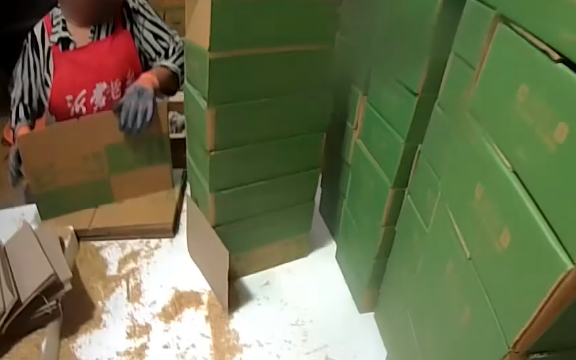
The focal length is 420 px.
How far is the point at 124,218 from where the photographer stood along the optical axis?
110.6 centimetres

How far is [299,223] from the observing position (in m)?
0.984

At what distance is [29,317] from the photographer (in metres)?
0.718

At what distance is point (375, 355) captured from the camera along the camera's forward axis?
820 millimetres

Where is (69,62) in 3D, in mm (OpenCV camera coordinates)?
(-685, -380, 1120)

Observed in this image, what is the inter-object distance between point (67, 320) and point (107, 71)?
0.710m

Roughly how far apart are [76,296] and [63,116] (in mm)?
543

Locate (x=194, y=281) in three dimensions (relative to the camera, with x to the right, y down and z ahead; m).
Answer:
(-0.235, 0.237, 0.984)

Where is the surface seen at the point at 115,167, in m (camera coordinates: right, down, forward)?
(-0.491, -0.053, 1.108)

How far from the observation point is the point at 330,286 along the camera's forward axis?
0.997 meters

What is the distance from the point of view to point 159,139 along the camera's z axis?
1.127 m

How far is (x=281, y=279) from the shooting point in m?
1.004

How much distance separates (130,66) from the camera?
1.204m

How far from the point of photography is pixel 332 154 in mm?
1040
